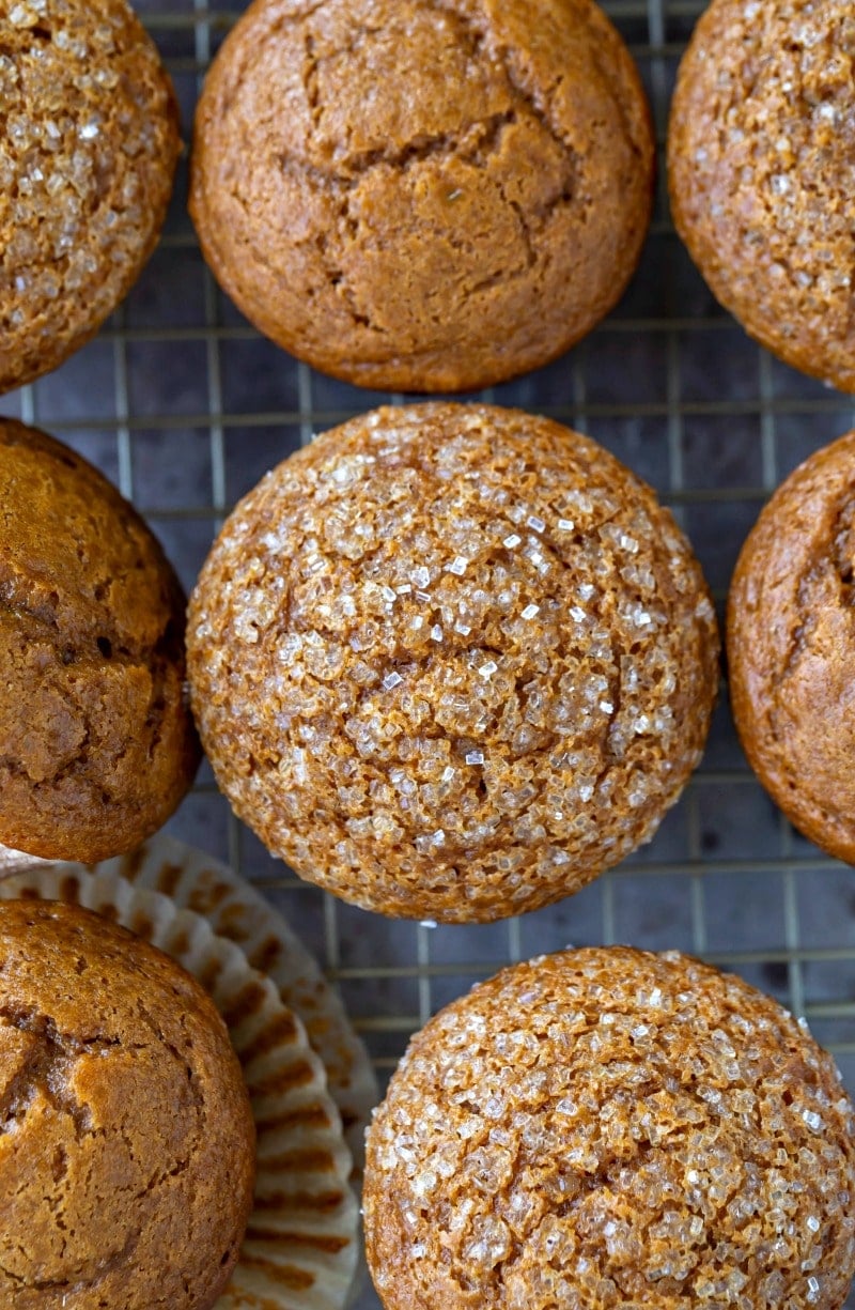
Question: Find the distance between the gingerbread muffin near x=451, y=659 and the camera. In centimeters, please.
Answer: Roughly 24.0 cm from the viewpoint.

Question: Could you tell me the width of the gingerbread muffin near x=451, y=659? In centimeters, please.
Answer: Maybe 7.1 cm.

